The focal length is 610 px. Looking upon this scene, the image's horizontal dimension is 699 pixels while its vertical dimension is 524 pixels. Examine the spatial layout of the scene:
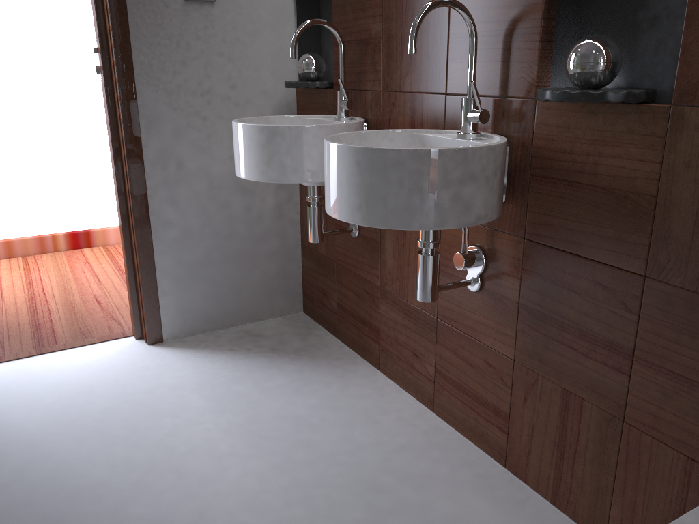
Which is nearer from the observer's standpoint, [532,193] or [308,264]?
[532,193]

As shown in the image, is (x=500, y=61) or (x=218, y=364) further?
(x=218, y=364)

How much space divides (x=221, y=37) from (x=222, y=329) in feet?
3.71

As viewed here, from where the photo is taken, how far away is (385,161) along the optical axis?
1.21m

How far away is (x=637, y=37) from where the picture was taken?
4.00 ft

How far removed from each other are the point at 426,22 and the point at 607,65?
2.03 ft

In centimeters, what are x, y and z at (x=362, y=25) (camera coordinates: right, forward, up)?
(4, 189, 74)

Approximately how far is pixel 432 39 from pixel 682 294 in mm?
906

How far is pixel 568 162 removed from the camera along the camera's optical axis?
1273 millimetres

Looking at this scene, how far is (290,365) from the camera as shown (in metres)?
2.19

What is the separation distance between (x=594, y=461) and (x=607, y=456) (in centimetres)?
4

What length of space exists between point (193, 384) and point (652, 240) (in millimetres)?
1507

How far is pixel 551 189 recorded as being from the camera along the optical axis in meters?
1.32

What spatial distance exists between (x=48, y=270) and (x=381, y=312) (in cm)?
209

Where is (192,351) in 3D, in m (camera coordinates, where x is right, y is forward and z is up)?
(-0.60, 2.30, -0.34)

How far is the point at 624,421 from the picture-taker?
1.25m

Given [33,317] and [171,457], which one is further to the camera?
[33,317]

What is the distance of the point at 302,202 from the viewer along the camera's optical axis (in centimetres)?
249

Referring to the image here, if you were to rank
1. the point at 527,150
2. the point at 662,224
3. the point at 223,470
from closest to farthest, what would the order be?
the point at 662,224 → the point at 527,150 → the point at 223,470

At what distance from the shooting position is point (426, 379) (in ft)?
6.16

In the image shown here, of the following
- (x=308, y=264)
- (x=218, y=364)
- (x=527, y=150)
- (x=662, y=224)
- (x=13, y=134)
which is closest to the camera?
(x=662, y=224)

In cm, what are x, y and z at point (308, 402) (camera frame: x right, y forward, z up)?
(-13, 194, -45)

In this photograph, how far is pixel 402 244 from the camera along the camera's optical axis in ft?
6.17
